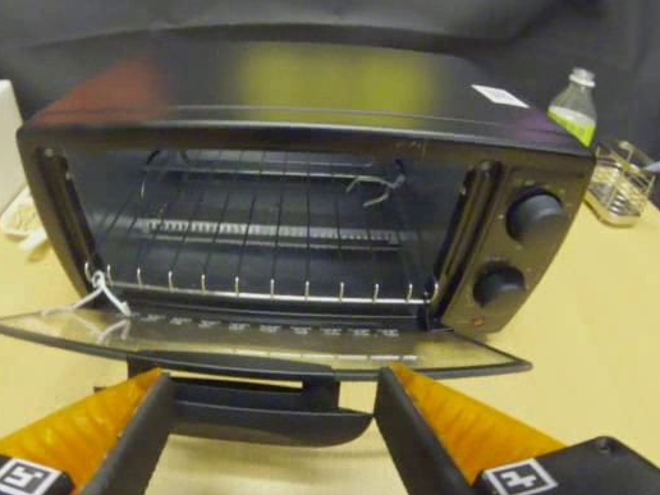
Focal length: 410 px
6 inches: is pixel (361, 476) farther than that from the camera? Yes
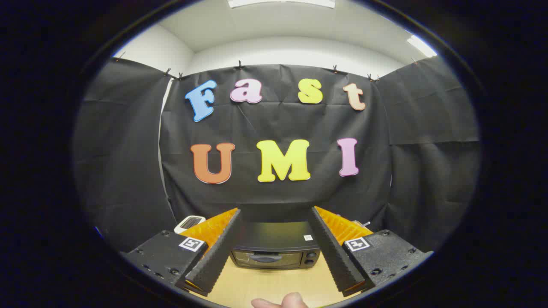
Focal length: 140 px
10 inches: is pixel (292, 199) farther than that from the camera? Yes
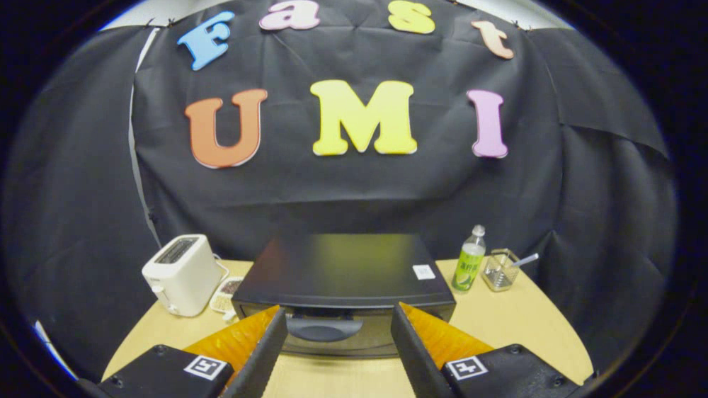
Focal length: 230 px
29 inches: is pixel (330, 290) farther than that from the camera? No
